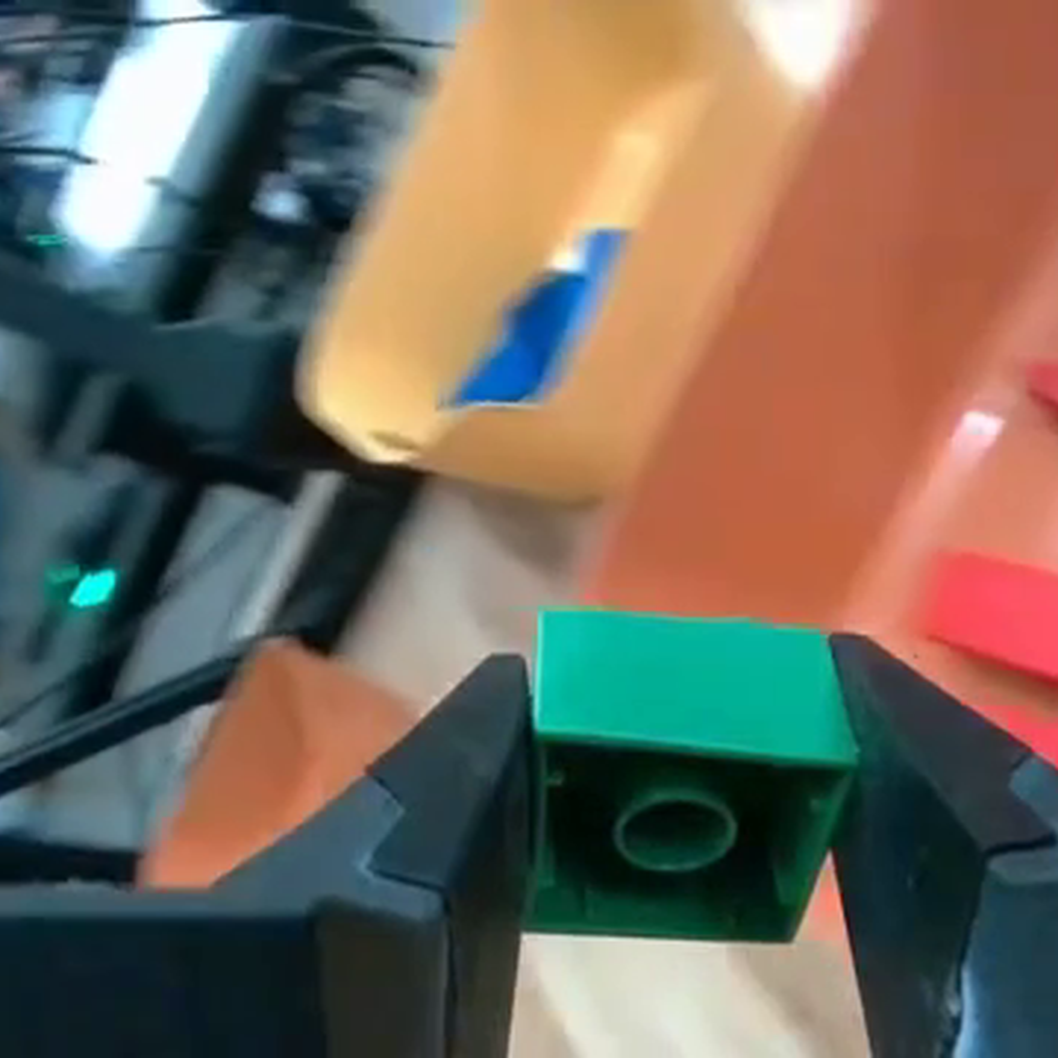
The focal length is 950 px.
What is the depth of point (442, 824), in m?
0.068
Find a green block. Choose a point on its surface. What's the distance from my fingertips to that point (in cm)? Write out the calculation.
Where the fingertips would meet: at (639, 699), depth ≈ 10.9 cm
Green block: at (689, 771), depth ≈ 9.5 cm
Ahead = object depth - fingertip depth = 9.5 - 10.9 = -1.4 cm
Right of the fingertips ≈ 0.4 cm
Down from the fingertips ≈ 0.5 cm
Distance = √(ahead² + right² + down²) = √((-1.4)² + 0.4² + 0.5²) = 1.5 cm
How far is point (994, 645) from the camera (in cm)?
28.0
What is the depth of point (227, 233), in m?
0.918
